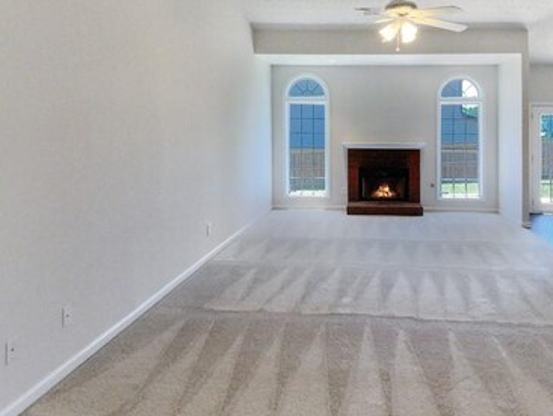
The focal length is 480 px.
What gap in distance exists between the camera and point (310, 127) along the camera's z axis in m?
9.46

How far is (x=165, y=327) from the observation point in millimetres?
3173

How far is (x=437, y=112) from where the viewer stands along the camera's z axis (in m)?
8.88

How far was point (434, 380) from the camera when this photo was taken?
2.21 meters

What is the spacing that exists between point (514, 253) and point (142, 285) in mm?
3811

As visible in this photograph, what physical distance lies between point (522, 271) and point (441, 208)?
4884 mm

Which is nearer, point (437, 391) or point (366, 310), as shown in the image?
point (437, 391)

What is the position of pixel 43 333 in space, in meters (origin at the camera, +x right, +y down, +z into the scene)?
(-1.06, 0.59, 2.40)

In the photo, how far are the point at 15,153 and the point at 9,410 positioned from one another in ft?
3.50

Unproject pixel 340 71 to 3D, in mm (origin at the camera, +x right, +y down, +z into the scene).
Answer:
(1270, -2602, 9189)

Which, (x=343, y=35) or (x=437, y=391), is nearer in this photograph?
(x=437, y=391)

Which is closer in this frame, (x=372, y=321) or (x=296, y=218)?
(x=372, y=321)

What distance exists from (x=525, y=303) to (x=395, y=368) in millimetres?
1483

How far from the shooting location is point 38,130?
237cm

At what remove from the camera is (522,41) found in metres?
7.12

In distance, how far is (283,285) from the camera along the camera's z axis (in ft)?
13.1

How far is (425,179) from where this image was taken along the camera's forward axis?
352 inches

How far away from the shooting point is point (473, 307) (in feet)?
10.5

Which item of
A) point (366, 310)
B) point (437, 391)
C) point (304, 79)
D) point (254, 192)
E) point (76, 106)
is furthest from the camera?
point (304, 79)

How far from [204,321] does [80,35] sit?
1.80 m

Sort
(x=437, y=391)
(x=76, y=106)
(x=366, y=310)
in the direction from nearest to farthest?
(x=437, y=391)
(x=76, y=106)
(x=366, y=310)

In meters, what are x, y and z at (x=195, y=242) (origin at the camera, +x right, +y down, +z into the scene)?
(-0.73, 0.33, 4.70)

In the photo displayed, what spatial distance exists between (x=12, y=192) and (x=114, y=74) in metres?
1.18
